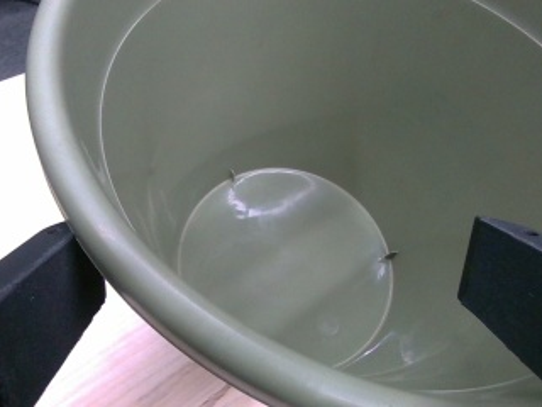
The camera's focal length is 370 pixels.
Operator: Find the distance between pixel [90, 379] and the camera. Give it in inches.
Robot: approx. 8.9 in
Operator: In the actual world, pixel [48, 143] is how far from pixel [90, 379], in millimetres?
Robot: approx. 208 mm
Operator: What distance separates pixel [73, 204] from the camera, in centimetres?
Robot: approx. 7.0 cm
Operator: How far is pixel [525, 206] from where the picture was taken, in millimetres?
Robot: approx. 170 mm
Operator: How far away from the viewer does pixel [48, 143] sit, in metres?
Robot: approx. 0.075 m
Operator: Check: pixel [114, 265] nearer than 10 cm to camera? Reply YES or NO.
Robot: YES
